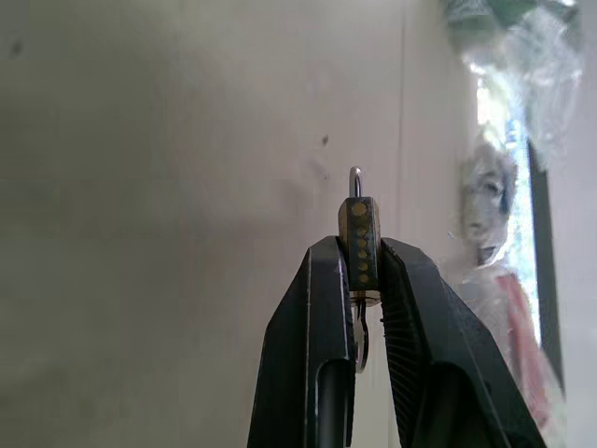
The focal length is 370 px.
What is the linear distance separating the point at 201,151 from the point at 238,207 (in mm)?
20

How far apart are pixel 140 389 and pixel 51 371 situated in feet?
0.061

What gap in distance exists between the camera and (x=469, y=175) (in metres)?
0.390

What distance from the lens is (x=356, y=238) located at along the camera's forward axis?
0.091 metres

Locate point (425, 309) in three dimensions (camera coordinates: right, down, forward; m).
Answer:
(0.024, 0.015, 0.065)

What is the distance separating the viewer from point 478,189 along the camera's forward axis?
0.381 meters

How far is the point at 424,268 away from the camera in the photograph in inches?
3.05

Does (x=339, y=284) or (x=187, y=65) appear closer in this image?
(x=339, y=284)

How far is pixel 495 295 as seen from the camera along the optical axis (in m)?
0.297

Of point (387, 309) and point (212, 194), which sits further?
point (212, 194)

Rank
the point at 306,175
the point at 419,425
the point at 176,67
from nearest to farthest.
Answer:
the point at 419,425 → the point at 176,67 → the point at 306,175

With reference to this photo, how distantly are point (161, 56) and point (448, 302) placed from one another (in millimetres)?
94

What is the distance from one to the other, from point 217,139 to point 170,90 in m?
0.019

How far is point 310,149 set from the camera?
0.512ft

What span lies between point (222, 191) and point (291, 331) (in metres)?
0.058

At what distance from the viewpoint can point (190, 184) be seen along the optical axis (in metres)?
0.102

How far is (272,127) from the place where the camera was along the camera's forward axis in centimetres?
13.6

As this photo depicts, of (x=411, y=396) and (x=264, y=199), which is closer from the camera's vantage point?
(x=411, y=396)

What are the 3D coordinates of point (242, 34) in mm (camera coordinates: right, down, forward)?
(-18, -66, 127)

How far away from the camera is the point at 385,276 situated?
87 millimetres

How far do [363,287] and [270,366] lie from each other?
31 mm

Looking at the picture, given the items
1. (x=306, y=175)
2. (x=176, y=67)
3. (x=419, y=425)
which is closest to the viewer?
(x=419, y=425)

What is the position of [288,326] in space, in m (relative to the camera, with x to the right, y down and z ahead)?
(-0.001, 0.018, 0.066)
